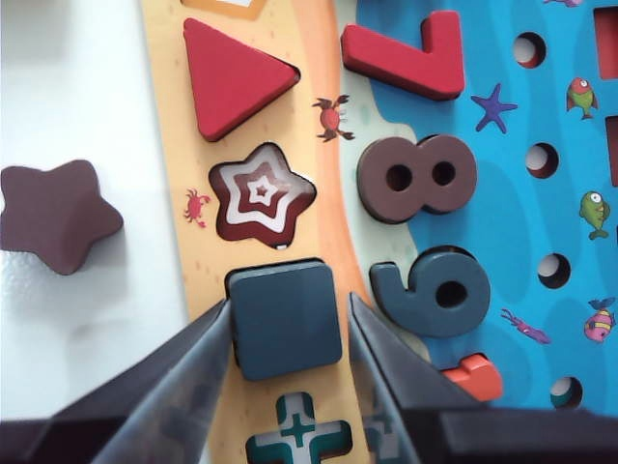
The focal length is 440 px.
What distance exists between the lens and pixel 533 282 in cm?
15.4

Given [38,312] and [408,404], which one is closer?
[408,404]

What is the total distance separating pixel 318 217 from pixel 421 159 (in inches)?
1.50

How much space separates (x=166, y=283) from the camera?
0.14 metres

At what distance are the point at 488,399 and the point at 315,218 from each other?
8.4cm

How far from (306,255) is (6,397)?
0.10 metres

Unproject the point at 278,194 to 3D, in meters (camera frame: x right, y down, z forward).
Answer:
(-0.012, -0.012, 0.148)

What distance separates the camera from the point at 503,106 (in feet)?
0.49

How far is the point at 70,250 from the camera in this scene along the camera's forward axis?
12.7cm

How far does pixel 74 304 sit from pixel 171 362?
0.189 feet

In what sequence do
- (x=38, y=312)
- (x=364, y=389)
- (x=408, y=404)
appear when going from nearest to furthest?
(x=408, y=404)
(x=364, y=389)
(x=38, y=312)

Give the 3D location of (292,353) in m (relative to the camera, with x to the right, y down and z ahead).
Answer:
(-0.007, 0.039, 0.139)

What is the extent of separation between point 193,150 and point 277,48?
42mm

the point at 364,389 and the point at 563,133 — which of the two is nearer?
the point at 364,389

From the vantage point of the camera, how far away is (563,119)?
15.3 centimetres

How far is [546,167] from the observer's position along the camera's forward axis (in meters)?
0.16

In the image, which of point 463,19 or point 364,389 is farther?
point 463,19

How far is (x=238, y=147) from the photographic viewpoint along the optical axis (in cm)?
14.2

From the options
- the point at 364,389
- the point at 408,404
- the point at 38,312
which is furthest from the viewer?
the point at 38,312

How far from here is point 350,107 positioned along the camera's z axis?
144 mm

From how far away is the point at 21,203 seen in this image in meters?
0.12

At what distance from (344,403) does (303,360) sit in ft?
0.08

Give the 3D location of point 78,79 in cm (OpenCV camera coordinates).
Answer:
(-7.2, -4.6, 13.5)
